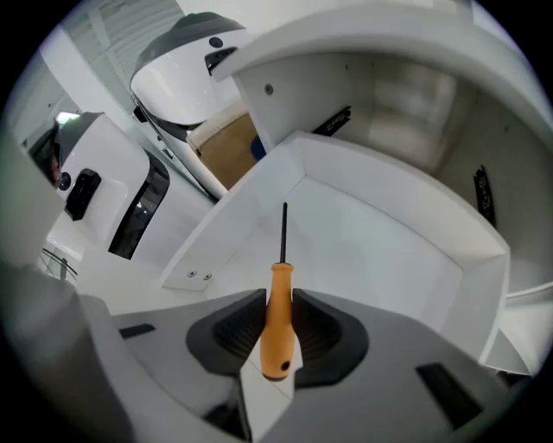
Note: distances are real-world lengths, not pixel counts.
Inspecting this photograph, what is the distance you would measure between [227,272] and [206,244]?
66 mm

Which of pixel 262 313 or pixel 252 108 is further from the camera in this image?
pixel 252 108

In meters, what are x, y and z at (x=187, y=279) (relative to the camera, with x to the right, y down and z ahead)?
(-0.137, 0.086, 0.166)

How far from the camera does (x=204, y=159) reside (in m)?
0.231

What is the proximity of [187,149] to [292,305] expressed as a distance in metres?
0.642

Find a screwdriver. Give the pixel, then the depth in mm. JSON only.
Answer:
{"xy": [277, 322], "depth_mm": 94}

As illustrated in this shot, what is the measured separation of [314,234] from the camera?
7.04 inches

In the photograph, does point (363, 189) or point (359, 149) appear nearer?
point (359, 149)

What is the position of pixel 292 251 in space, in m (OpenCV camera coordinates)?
(0.020, 0.040, 0.180)

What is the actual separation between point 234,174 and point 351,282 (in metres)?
0.313

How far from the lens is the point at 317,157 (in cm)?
17.4

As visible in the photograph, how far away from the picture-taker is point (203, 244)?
0.521 ft

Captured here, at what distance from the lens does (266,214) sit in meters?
0.210

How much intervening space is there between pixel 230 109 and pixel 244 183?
10.28 inches

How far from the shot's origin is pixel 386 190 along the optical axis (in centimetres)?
13.2

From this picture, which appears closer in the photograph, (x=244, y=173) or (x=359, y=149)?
(x=359, y=149)

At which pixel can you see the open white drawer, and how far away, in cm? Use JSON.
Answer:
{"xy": [390, 252], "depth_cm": 13.6}

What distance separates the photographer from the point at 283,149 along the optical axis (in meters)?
0.173

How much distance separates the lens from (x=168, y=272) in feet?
0.464
